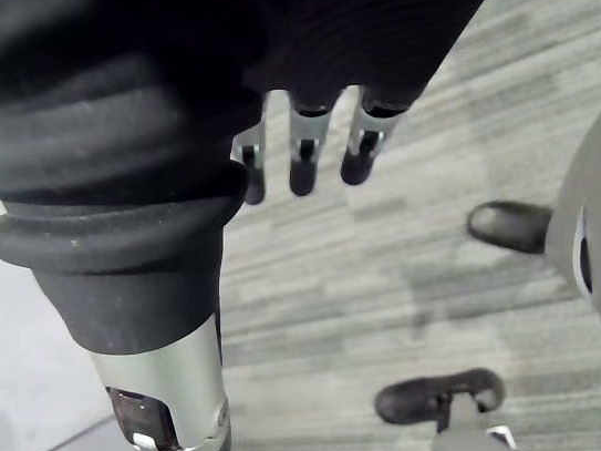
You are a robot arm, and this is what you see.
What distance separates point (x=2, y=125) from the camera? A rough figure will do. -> Approximately 0.04 m.
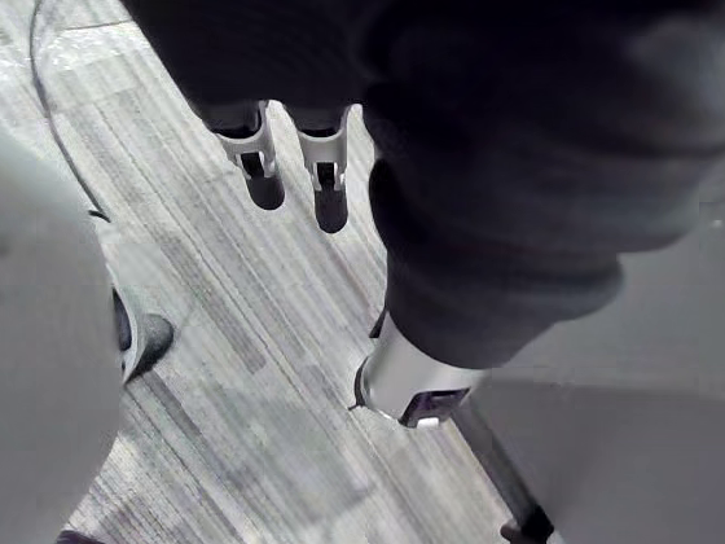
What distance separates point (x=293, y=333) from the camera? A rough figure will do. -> Approximately 0.64 m.
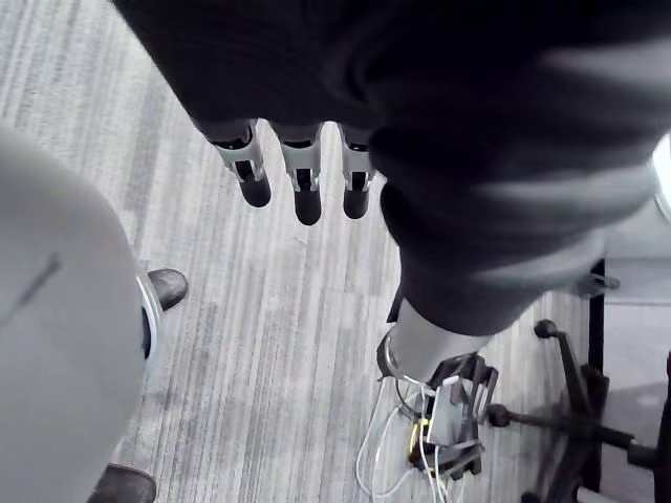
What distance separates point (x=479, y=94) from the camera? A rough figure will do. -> Approximately 0.06 m.
